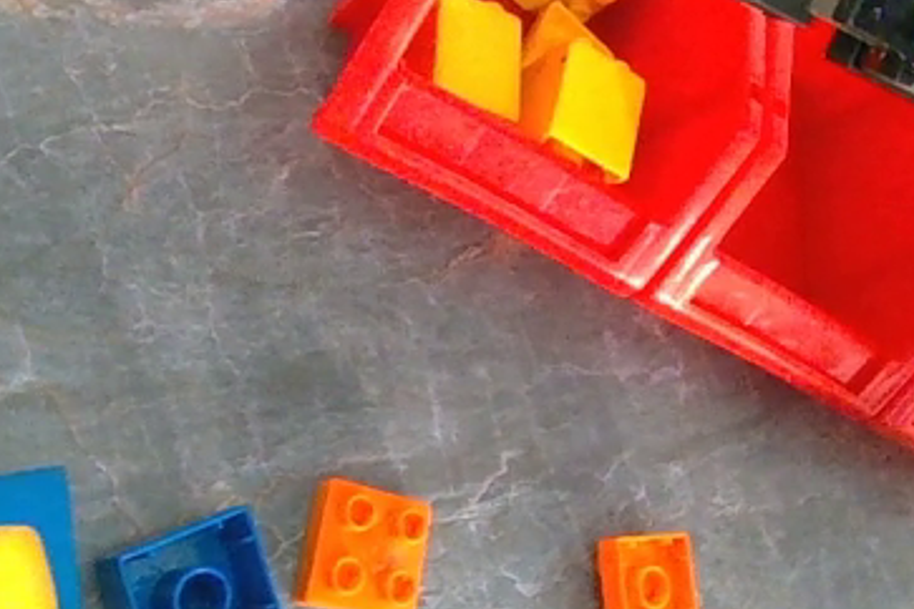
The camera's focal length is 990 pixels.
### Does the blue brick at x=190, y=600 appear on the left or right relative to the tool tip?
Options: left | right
left

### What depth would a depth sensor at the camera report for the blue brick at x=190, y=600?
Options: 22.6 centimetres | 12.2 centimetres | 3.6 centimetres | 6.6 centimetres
22.6 centimetres

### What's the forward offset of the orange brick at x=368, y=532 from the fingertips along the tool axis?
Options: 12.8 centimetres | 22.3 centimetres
12.8 centimetres

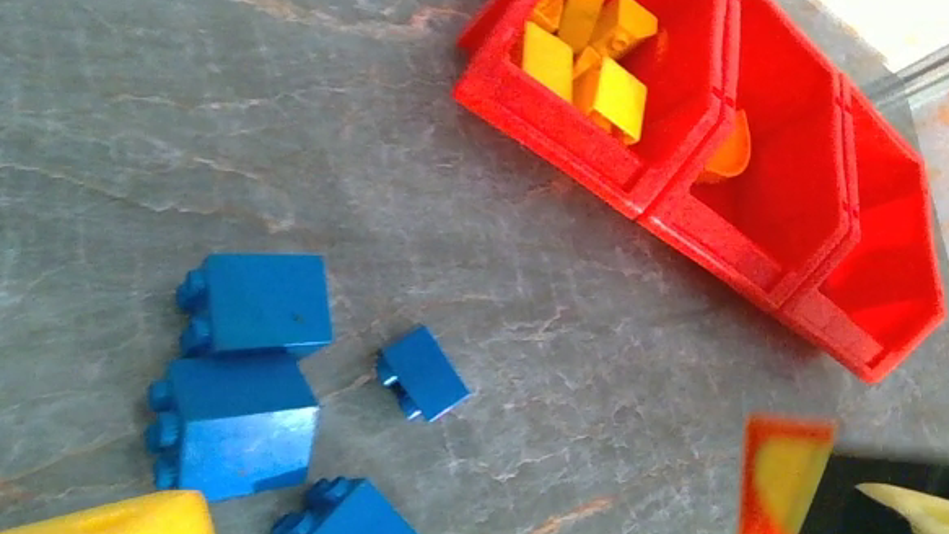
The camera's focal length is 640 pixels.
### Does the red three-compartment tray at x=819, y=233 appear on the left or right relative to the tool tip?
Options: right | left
right

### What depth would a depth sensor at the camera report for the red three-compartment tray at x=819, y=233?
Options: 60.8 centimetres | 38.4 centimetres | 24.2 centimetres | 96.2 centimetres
38.4 centimetres

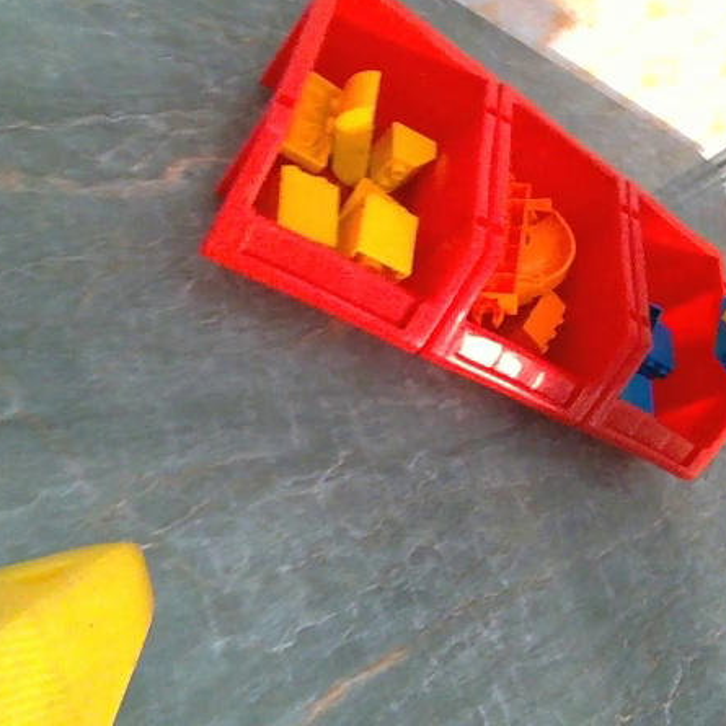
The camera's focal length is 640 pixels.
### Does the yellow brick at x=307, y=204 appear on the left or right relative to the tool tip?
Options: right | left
left

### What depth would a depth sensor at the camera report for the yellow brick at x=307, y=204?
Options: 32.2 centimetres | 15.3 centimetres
32.2 centimetres

